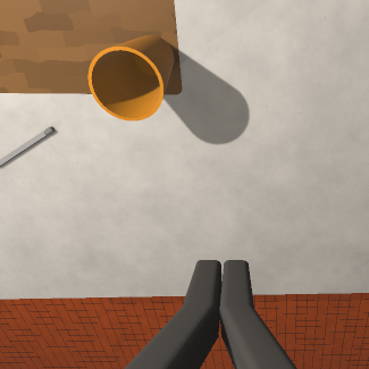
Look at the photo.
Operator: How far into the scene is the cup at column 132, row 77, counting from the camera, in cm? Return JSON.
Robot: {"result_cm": 39.5}
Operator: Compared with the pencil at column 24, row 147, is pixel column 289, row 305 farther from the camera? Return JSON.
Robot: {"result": true}
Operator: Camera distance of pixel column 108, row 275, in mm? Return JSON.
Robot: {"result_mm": 616}
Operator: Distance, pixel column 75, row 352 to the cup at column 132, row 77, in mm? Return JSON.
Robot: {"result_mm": 1983}
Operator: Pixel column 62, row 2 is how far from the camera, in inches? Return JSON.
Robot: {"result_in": 15.6}
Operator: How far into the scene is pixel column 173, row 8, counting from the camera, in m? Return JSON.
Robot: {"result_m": 0.379}
